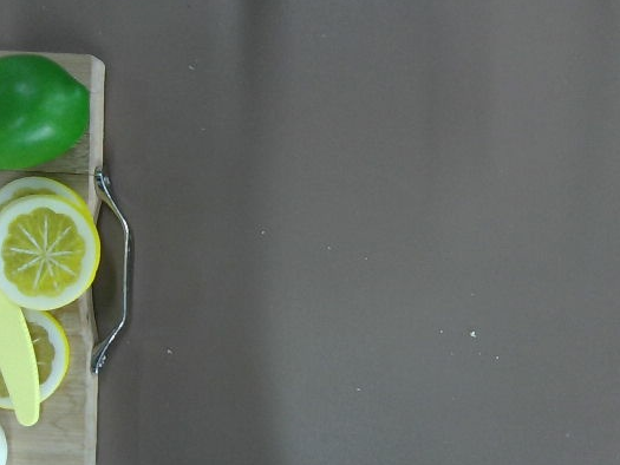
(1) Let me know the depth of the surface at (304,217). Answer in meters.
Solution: 0.315 meters
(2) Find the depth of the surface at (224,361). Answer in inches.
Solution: 12.7 inches
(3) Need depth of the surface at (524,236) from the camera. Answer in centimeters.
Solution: 31.4 centimeters
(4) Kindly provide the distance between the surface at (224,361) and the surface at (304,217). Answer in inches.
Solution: 3.8 inches
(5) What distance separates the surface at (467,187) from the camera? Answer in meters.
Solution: 0.312 meters
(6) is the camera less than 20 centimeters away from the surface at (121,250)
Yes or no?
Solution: no
